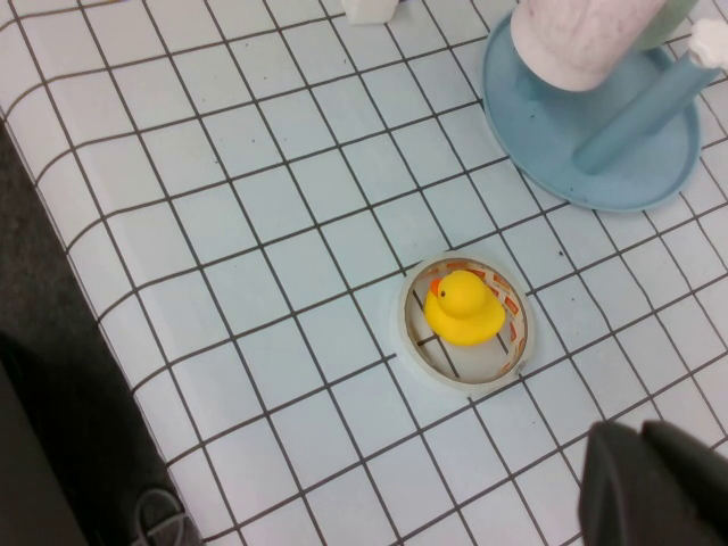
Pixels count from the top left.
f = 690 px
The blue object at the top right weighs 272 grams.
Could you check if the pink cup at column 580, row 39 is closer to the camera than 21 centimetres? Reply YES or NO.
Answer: NO
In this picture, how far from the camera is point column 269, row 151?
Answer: 45.3 centimetres
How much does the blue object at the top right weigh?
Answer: 272 grams
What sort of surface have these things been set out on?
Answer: They are on what looks like a table covered with a white cloth or sheet that drapes over the edge at the left.
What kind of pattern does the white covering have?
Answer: It has a grid of thin dark lines forming squares.
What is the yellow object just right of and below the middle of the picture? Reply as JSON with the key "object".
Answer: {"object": "toy duck"}
